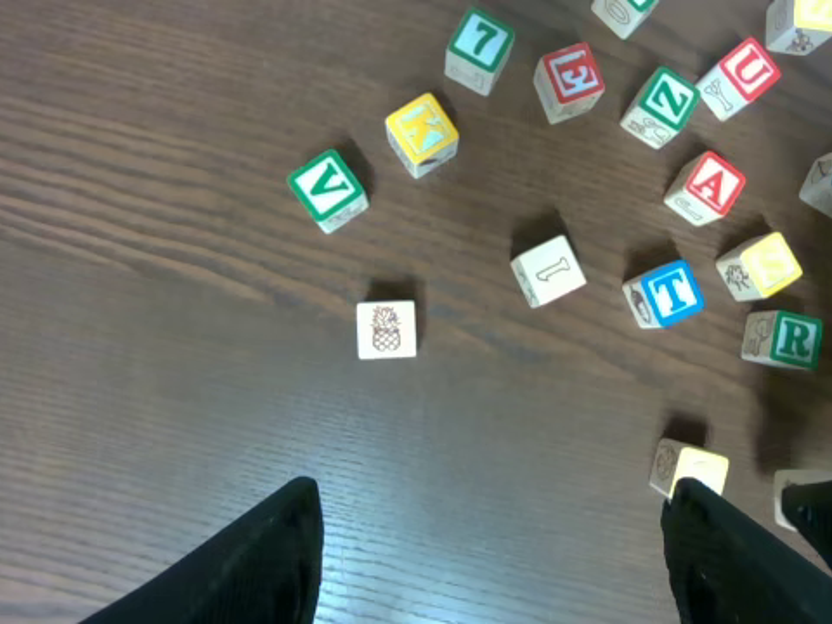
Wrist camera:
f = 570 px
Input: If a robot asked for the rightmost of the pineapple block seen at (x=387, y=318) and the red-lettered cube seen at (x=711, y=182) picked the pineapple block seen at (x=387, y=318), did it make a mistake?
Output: yes
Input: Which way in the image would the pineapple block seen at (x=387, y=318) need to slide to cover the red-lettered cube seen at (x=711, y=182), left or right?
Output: right
